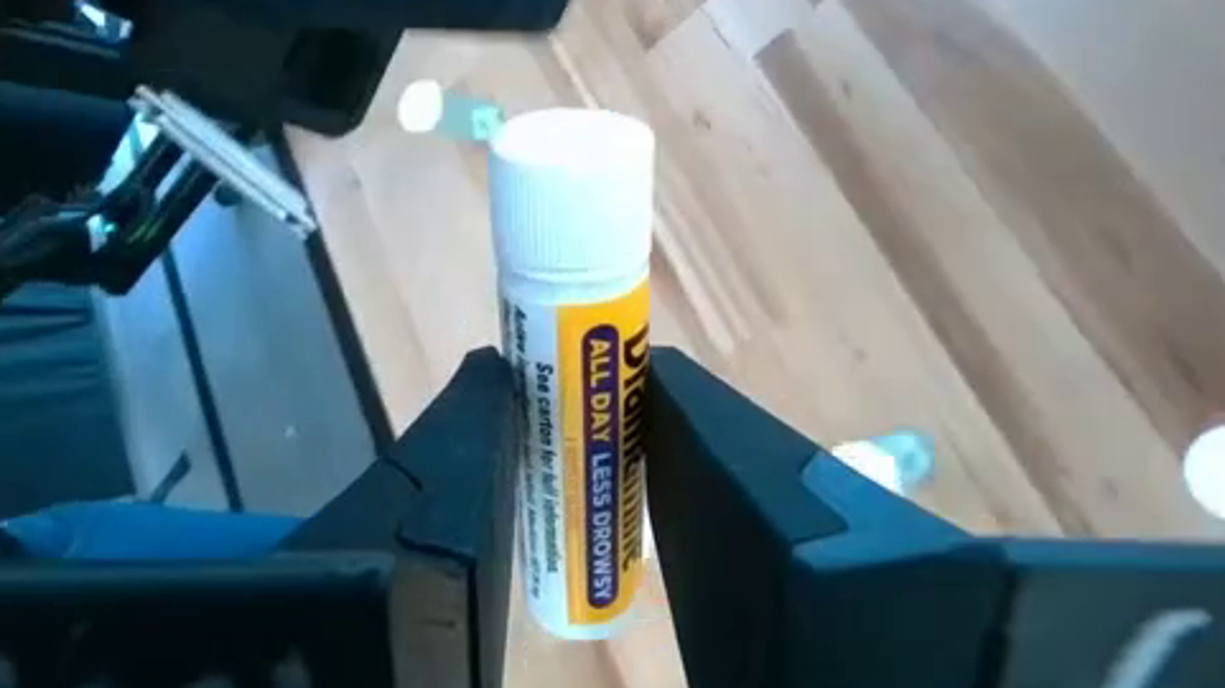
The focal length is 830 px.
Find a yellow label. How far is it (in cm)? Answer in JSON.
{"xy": [604, 452], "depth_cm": 9.8}
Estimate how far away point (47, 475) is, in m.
2.164
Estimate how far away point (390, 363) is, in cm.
53.8
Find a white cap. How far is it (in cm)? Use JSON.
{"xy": [569, 194], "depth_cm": 8.6}
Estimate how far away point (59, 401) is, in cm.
226.7
